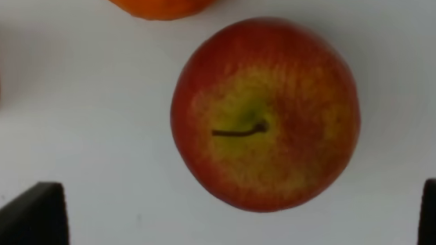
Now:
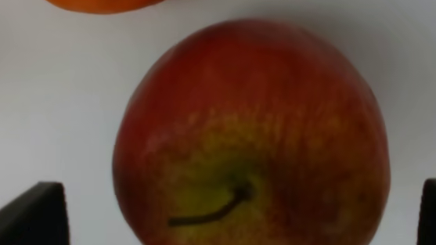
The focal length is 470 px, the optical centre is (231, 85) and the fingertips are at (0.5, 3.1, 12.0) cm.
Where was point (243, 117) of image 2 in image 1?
[260, 67]
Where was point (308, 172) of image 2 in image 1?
[302, 103]
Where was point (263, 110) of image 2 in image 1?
[273, 62]
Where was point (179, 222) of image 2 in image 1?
[219, 133]
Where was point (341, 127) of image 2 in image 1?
[323, 74]
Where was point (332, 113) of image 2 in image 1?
[317, 64]
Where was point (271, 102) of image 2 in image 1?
[278, 57]
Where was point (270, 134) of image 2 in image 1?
[277, 77]
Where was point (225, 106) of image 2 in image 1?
[249, 61]
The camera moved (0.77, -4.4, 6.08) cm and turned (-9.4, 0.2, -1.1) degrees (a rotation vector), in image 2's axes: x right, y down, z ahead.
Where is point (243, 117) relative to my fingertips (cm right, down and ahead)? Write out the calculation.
Same point in image 1: (260, 67)
Lens distortion: small
Without the rotation = (260, 67) rotated by (9.4, -0.2, 1.1) degrees = (260, -11)
Shift in y = -11 - 117 = -128 px
Pixels from centre = -11 - 85 = -96 px
Depth = (focal length * move down - pixels from centre * move ahead) / shift = (470 * (-4.4) - (-96) * 6.08) / (-128) = (-2068 - (-583.68)) / (-128) = -1484.32 / (-128) = 11.6 cm
Right of the camera = (x - centre x) * depth / focal length = (243 - 231) * 11.6 / 470 = 0.3 cm
Down from the camera = (y - centre y) * depth / focal length = (117 - 85) * 11.6 / 470 = 0.8 cm
From the fingertips = (right, down, depth) - fingertips = (0.3, 0.8, 11.6) - (0.5, 3.1, 12.0) = (-0.2, -2.3, -0.4) cm
Between the fingers? no
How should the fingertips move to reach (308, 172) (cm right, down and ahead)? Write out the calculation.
Same point in image 1: (302, 103)
Lens distortion: small
Without the rotation = (302, 103) rotated by (9.4, -0.2, 1.1) degrees = (301, 27)
Shift in y = 27 - 172 = -145 px
Pixels from centre = 27 - 85 = -58 px
Depth = (focal length * move down - pixels from centre * move ahead) / shift = (470 * (-4.4) - (-58) * 6.08) / (-145) = (-2068 - (-352.64)) / (-145) = -1715.36 / (-145) = 11.8 cm
Right of the camera = (x - centre x) * depth / focal length = (308 - 231) * 11.8 / 470 = 1.9 cm
Down from the camera = (y - centre y) * depth / focal length = (172 - 85) * 11.8 / 470 = 2.2 cm
From the fingertips = (right, down, depth) - fingertips = (1.9, 2.2, 11.8) - (0.5, 3.1, 12.0) = (1.4, -0.9, -0.2) cm
Between the fingers? yes
